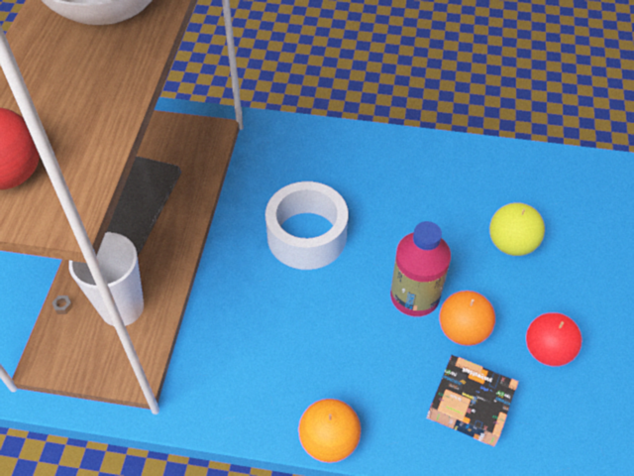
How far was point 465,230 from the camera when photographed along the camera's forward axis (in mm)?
999

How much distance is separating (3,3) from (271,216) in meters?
2.116

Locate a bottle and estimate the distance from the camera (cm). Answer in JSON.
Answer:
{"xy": [420, 270], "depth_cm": 85.0}

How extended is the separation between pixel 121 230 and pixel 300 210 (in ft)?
0.750

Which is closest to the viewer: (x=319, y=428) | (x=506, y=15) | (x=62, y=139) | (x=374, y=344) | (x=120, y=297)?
(x=62, y=139)

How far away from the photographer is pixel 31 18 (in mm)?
768

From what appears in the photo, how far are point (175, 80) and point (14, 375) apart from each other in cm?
169.0

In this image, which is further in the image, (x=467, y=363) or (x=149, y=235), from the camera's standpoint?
(x=149, y=235)

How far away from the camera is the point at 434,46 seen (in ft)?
8.260

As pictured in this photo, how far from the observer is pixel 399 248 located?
0.867m

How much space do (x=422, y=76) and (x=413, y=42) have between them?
6.44 inches

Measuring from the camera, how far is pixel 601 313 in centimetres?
92.8

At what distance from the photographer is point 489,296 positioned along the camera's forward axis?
3.091 feet

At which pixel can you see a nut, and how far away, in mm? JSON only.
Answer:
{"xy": [63, 308], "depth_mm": 902}

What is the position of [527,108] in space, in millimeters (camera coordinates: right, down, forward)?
(640, -393, 2355)

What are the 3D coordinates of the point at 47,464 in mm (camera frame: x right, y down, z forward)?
(-598, 502, 1718)

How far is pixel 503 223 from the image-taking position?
36.97 inches

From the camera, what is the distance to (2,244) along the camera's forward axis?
0.616 m
